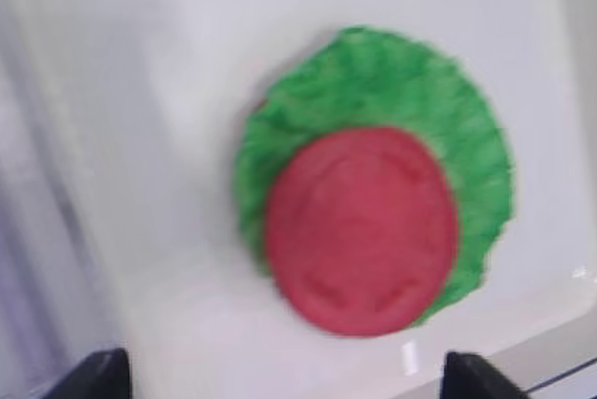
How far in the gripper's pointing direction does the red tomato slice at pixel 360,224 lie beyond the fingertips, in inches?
Approximately 5.0 in
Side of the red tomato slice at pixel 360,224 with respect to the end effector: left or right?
Right
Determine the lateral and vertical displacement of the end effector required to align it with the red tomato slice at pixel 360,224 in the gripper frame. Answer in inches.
Right: 1.1 in, down: 1.0 in
